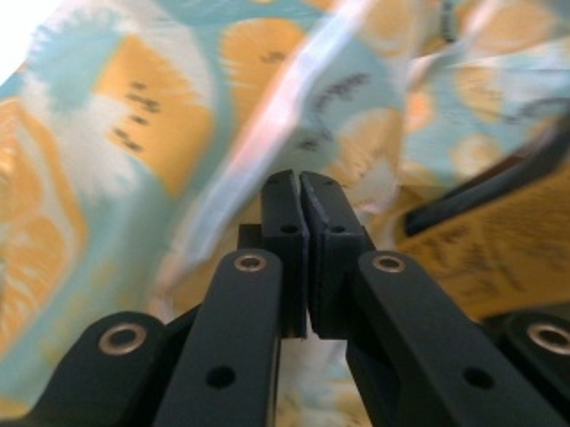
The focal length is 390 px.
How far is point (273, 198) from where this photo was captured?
0.099 meters

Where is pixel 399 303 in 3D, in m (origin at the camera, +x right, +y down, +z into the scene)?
(0.019, 0.015, 0.065)

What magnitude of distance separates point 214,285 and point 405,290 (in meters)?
0.034

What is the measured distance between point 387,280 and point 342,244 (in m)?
0.014

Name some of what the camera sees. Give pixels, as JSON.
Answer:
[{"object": "cloth", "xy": [162, 134]}]

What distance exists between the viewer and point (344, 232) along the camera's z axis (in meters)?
0.084

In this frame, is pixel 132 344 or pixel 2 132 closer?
pixel 132 344

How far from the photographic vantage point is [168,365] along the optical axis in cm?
6.1

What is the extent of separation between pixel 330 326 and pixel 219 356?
0.040 metres

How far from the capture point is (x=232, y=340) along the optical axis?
0.057m

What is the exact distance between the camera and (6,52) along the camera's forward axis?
0.506 ft

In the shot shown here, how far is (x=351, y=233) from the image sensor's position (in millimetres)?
84

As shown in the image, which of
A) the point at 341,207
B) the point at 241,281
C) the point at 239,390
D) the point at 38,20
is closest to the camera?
the point at 239,390

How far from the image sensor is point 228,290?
0.223ft

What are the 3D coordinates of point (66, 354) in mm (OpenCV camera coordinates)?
(-32, 21, 55)

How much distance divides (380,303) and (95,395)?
0.045m

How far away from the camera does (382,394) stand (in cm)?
6.9

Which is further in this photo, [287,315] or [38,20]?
[38,20]
